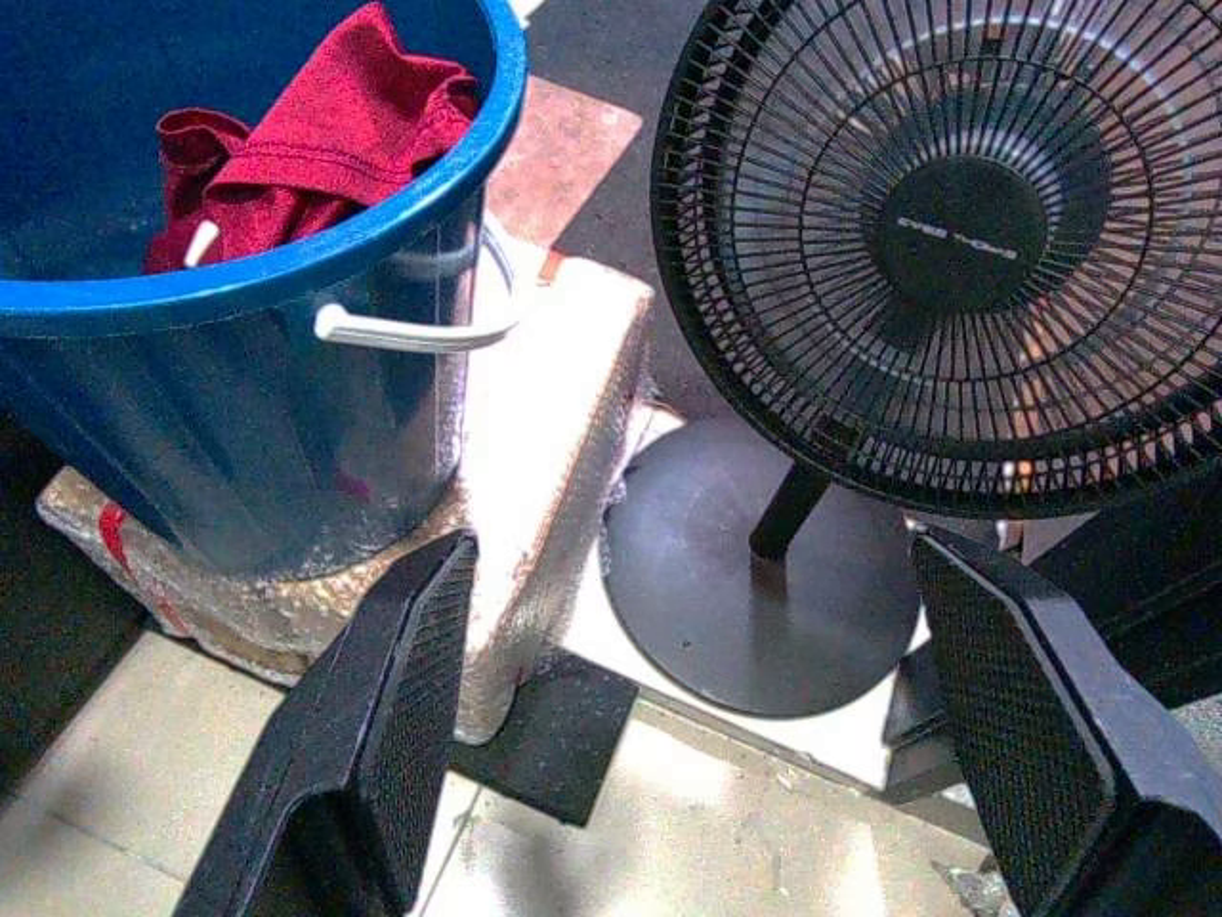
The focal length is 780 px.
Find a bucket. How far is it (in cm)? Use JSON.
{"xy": [264, 402], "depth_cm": 32.4}
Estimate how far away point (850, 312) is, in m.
0.444
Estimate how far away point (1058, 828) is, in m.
0.075
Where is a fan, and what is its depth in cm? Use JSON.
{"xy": [940, 243], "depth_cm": 39.0}
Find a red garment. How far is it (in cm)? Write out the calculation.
Position in the image: (371, 113)
Opposite edges: (168, 215), (449, 61)
Size in the image = √((449 − 168)² + (215 − 61)²) = 320 px
True size ≈ 16.8 cm
Distance from the camera = focal length × true size / size in the image = 780 × 16.8 / 320 = 41.0 cm
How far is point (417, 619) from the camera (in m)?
0.088
